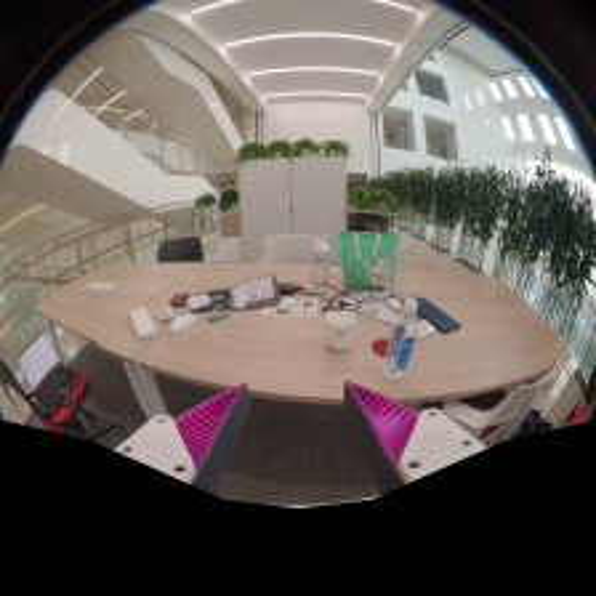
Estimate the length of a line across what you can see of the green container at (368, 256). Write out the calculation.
Actual size ≈ 24.7 cm
Edges: (341, 262), (395, 262)
Size in the image = 395 - 341 = 54 px
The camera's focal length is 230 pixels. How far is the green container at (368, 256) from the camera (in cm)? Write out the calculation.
Depth = focal length × actual size / size in the image = 230 × 24.7 / 54 = 105.2 cm
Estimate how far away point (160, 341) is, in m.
0.667
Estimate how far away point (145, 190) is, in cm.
337.6
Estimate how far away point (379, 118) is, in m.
5.218
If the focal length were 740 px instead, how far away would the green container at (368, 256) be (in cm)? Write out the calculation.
Depth = focal length × actual size / size in the image = 740 × 24.7 / 54 = 338.5 cm
